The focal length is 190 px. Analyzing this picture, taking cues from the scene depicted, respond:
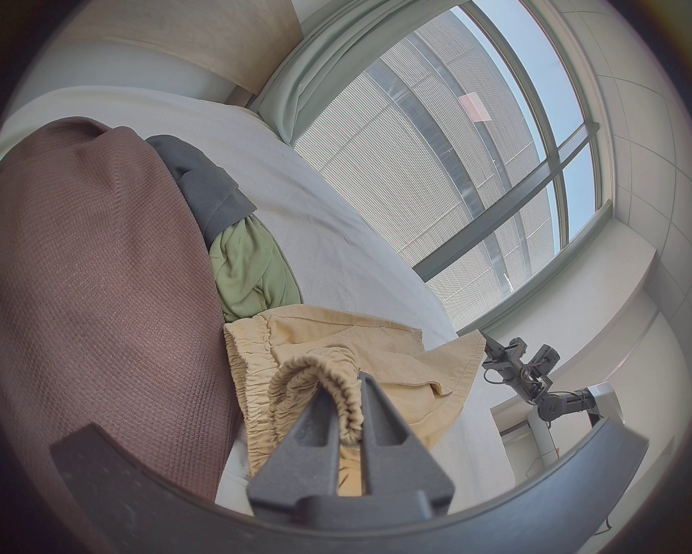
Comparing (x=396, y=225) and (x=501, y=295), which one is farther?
(x=501, y=295)

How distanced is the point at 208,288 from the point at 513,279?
2.309 meters

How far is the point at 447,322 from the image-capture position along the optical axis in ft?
3.618

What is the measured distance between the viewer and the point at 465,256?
136.8cm

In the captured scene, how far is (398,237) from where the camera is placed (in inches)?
52.58

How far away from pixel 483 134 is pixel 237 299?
5.181ft

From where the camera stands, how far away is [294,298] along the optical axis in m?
0.186

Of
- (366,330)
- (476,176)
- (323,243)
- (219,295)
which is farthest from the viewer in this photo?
(476,176)

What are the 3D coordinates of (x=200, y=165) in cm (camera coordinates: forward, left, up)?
(14.1, 14.7, 11.4)

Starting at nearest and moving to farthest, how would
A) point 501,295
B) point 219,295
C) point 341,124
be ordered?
point 219,295
point 341,124
point 501,295

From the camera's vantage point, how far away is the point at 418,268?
146.2 centimetres

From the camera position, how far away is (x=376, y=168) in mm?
1026

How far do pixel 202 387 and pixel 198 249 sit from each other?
3.82 inches

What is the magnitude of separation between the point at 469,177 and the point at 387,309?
49.63 inches

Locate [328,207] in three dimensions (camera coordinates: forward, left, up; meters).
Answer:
(0.585, 0.054, 0.231)

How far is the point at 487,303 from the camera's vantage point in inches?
66.36

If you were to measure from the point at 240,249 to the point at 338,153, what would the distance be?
3.495 feet

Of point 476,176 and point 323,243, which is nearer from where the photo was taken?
point 323,243

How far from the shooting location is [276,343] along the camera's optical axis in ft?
0.451

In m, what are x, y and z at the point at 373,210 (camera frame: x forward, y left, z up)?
(1.196, -0.187, 0.448)

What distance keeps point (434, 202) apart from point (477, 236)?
1.379 feet

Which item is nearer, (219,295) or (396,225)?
(219,295)

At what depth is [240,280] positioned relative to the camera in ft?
0.470
